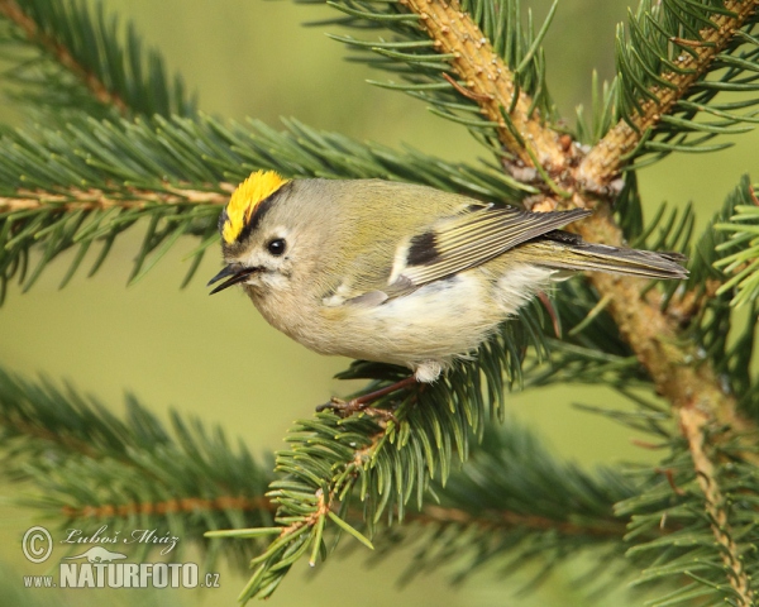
> What depth would a depth sensor at the camera report for the bird at pixel 399,264?
about 23.2 cm
> What depth would a depth sensor at the camera report for the spot at 265,172?
about 20.7 cm
> What depth would a depth sensor at the camera report for the spot at 475,1?
about 18.6 cm
> What depth would a depth sensor at the camera report for the spot at 338,118?
about 26.5 cm
